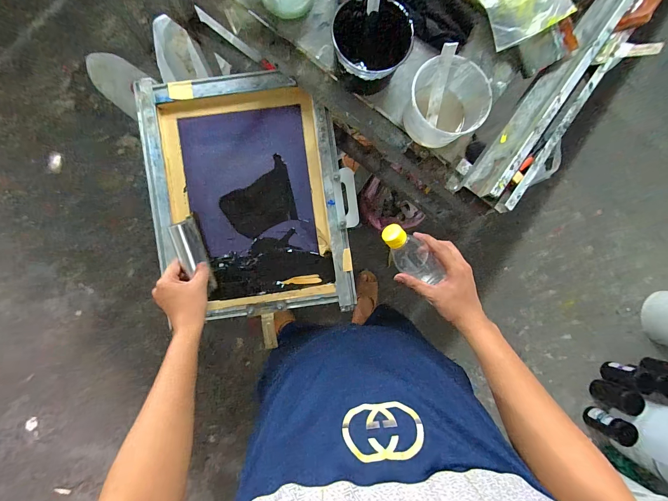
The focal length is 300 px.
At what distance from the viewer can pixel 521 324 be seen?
143.9cm

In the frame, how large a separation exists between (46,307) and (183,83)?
1233 millimetres

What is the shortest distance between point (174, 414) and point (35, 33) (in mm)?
1879

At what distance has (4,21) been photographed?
129.8 cm

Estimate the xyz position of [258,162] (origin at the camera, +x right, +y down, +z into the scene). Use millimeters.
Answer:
(-165, -193, 661)

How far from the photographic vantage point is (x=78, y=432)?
1.31 meters

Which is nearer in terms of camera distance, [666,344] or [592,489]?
[592,489]

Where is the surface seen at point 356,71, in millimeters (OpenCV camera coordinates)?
(35, -288, 486)

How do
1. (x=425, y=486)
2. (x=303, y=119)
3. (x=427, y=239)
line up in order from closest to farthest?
(x=425, y=486)
(x=427, y=239)
(x=303, y=119)

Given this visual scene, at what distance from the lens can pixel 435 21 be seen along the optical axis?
1.843 ft

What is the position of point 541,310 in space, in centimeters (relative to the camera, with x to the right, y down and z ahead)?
(101.1, 29.0, 148.1)

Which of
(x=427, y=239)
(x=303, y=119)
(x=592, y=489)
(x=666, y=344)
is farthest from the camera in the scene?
(x=666, y=344)

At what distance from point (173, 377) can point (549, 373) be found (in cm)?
162.5

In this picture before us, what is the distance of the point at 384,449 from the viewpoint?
9.65 inches

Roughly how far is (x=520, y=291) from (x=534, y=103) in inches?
42.69

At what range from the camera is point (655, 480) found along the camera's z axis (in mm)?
1225

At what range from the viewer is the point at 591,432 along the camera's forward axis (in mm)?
1404

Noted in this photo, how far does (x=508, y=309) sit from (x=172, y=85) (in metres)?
1.55

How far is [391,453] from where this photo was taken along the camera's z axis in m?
0.24

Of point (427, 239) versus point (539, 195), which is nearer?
point (427, 239)

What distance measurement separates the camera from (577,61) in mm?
600

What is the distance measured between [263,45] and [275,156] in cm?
21.2

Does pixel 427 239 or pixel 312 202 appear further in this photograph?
pixel 312 202
